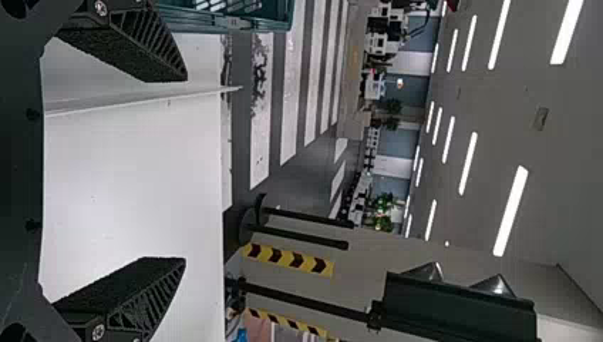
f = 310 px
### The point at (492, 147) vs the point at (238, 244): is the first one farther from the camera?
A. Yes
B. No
A.

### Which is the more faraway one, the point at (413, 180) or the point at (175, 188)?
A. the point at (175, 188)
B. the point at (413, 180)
B.

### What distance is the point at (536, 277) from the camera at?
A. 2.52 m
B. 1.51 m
A.

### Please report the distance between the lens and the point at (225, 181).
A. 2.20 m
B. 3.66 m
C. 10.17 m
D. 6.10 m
A.

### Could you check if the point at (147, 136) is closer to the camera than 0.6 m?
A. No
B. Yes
B.

